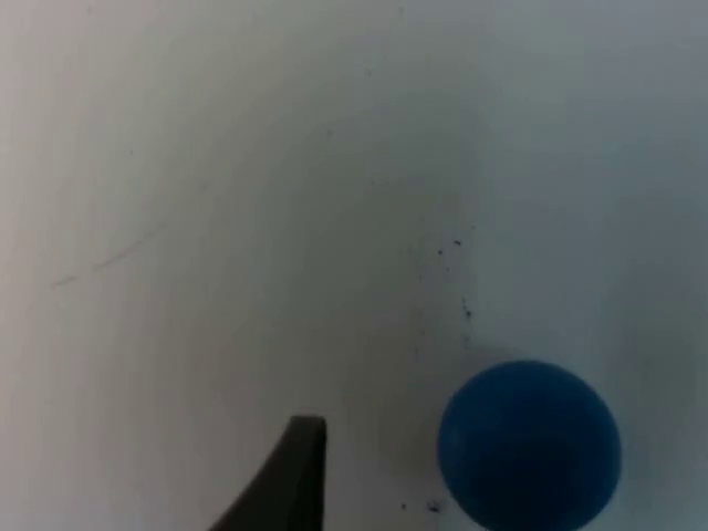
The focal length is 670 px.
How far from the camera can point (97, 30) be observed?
0.211 meters

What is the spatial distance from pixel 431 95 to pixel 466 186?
1.18 inches

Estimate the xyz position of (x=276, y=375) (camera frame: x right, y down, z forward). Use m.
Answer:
(-0.023, 0.027, 0.203)

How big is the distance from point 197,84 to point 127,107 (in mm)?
23

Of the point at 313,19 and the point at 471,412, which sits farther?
the point at 313,19

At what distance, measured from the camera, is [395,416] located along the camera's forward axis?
20.0 cm

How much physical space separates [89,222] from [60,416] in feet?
0.193

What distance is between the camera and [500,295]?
7.95 inches

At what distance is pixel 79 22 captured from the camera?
21.1 cm

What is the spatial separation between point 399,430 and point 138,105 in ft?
0.417

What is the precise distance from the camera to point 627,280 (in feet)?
0.659

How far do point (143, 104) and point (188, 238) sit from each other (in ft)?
0.144

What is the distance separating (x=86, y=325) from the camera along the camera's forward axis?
0.204 metres

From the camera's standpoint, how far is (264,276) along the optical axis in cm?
20.5

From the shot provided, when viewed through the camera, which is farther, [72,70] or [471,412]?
[72,70]

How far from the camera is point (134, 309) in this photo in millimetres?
204

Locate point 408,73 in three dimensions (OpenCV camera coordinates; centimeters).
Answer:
(1.7, -6.5, 20.7)

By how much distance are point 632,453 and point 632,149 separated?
0.294 feet

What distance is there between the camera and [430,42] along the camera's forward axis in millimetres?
208

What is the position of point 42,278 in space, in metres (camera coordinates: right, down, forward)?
(-0.094, -0.002, 0.206)
